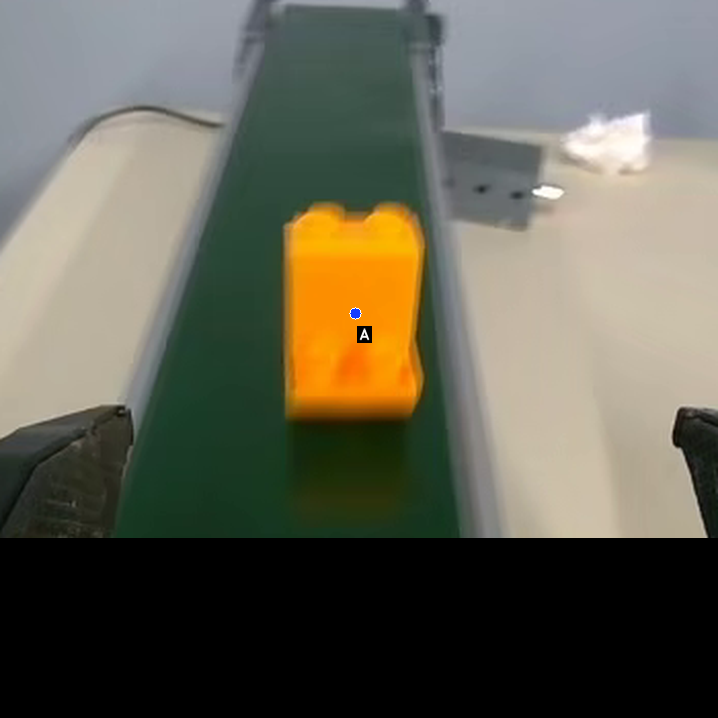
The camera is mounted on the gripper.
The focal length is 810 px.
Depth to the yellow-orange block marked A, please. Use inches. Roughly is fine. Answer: 7 inches
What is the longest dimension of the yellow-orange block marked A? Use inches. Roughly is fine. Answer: 2 inches
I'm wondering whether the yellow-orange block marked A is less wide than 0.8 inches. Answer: no
